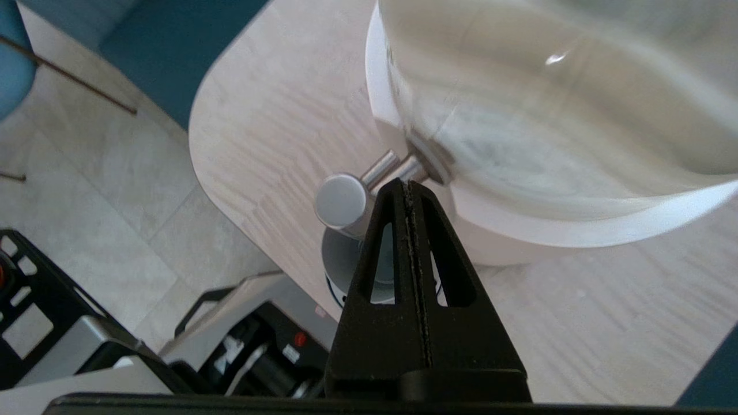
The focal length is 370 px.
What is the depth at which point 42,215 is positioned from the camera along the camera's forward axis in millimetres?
1457

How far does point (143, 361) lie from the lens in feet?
1.63

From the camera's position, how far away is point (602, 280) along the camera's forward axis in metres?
0.38

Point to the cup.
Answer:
(339, 259)

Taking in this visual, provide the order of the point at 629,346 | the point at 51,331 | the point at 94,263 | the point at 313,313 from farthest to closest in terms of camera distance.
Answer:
the point at 94,263 > the point at 313,313 > the point at 51,331 > the point at 629,346

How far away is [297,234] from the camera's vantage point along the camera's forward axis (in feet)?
1.44

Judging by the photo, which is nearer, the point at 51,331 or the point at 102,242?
the point at 51,331

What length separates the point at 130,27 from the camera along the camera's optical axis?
891 millimetres

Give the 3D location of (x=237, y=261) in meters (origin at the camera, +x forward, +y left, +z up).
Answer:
(1.251, 0.447, -0.186)

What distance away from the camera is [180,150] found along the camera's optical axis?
1.38 metres

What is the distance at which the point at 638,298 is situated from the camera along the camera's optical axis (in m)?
0.37

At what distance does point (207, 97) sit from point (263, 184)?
6.03 inches

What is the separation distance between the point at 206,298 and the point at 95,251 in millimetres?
684

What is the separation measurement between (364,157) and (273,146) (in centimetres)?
11.9

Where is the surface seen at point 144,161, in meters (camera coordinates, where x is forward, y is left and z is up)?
(1.406, 0.860, 0.174)

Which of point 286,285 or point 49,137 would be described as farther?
point 49,137

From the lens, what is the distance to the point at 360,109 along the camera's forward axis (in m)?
0.45

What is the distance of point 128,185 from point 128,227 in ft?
0.54
